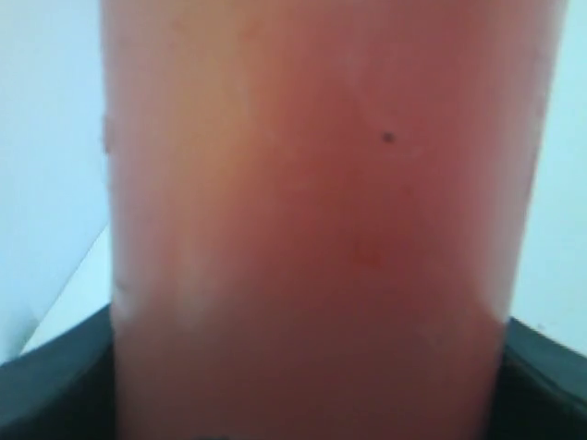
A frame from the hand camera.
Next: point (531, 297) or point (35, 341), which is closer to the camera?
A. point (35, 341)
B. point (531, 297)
B. point (531, 297)
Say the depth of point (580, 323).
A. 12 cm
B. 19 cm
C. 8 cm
B. 19 cm
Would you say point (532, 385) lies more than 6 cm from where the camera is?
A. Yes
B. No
A. Yes
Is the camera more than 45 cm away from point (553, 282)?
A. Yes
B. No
B. No
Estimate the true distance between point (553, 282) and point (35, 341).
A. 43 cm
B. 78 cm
A. 43 cm
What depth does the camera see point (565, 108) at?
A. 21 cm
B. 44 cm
A. 21 cm
